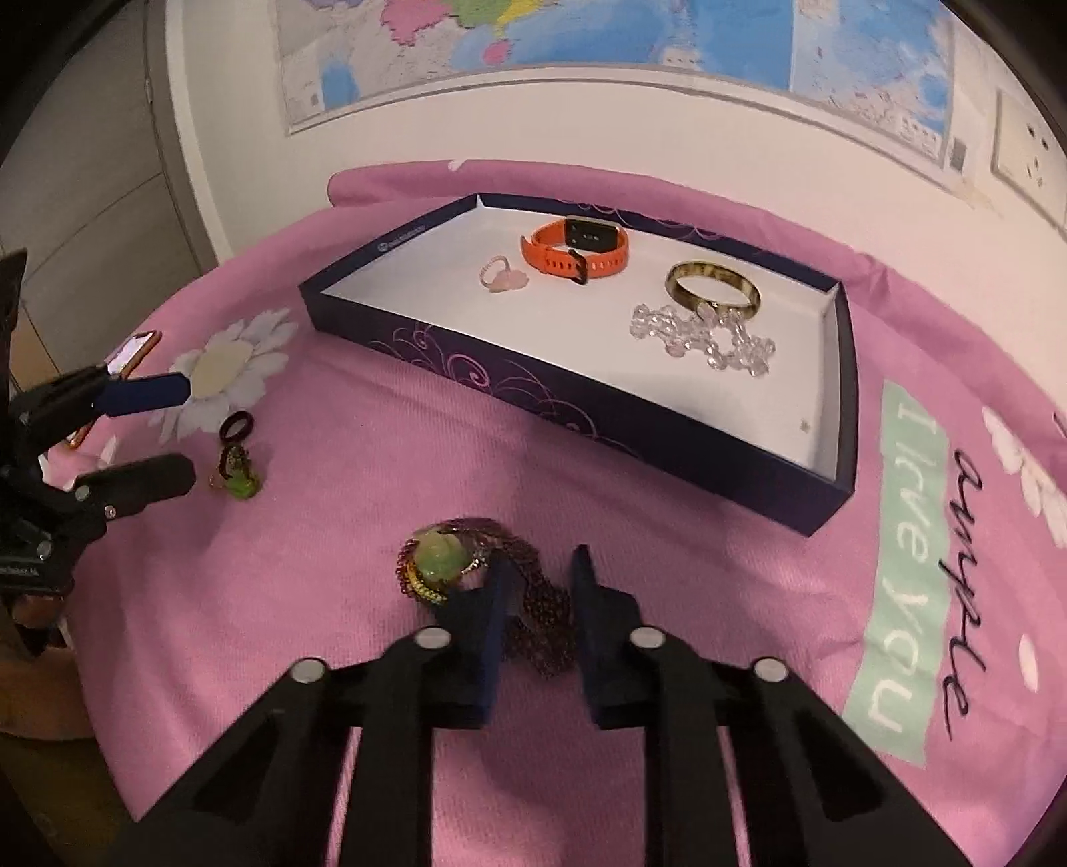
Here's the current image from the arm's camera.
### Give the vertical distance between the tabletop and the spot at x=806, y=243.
2.9 cm

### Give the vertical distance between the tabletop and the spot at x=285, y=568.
0.0 cm

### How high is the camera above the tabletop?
12.3 cm

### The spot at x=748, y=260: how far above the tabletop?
2.0 cm

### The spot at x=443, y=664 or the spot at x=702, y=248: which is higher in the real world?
The spot at x=443, y=664

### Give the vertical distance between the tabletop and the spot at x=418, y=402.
0.0 cm

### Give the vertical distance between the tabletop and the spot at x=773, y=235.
2.5 cm

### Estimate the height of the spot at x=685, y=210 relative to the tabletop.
2.2 cm

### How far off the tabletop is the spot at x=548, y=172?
3.2 cm

